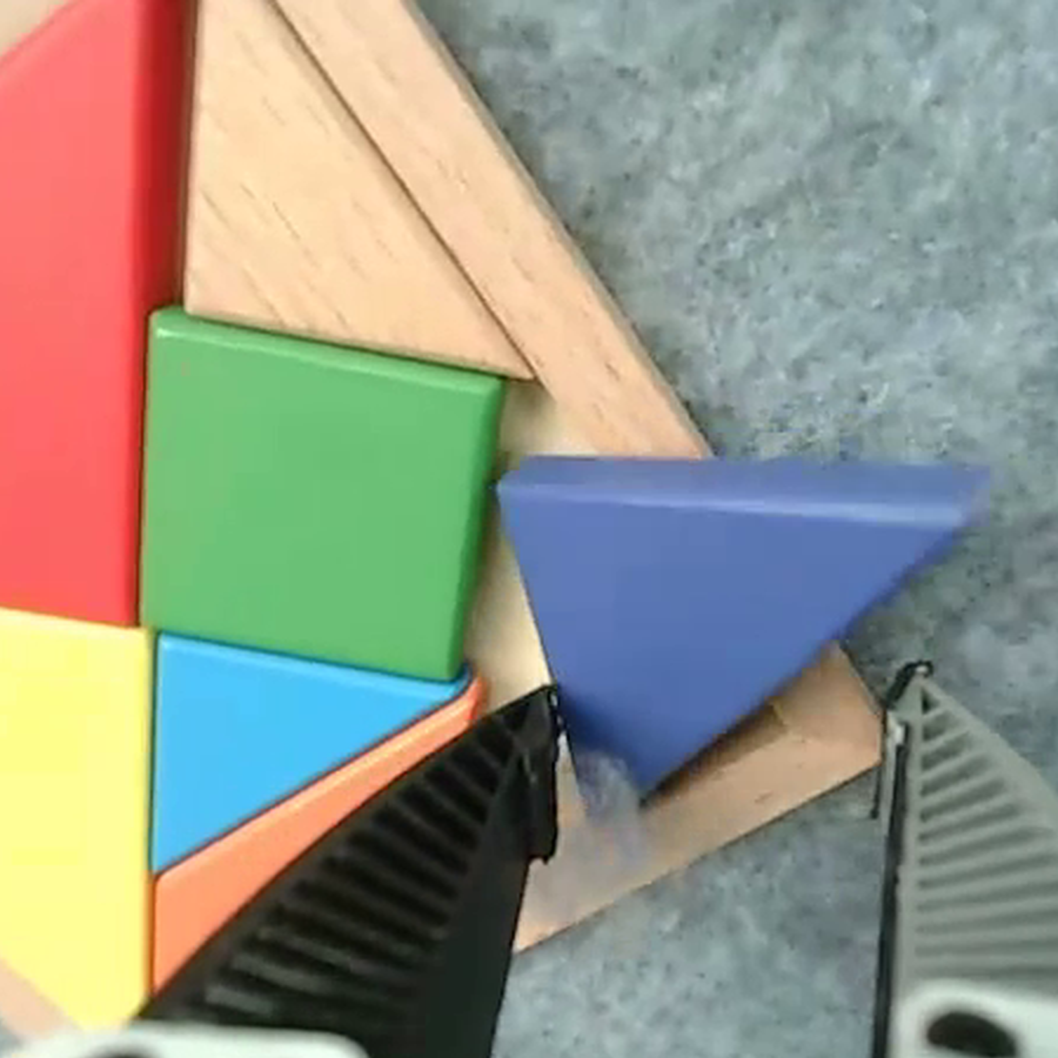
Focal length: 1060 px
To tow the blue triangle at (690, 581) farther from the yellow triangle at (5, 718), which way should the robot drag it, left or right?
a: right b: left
a
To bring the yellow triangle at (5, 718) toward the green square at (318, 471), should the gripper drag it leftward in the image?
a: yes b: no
b
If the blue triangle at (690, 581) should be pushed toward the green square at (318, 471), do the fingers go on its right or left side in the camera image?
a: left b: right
b
